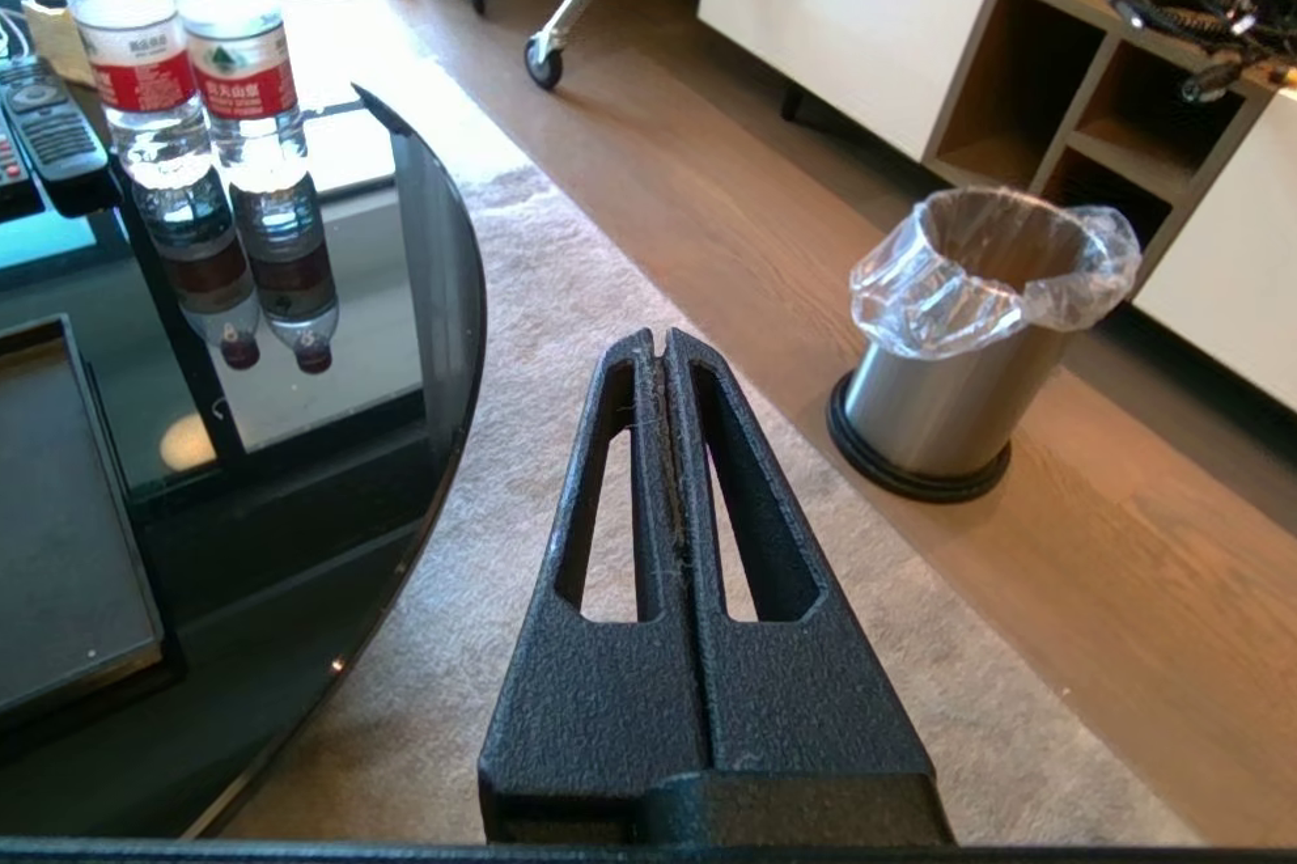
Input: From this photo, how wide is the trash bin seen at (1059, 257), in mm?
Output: 225 millimeters.
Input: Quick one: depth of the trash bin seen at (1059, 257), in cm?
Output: 91.4 centimeters.
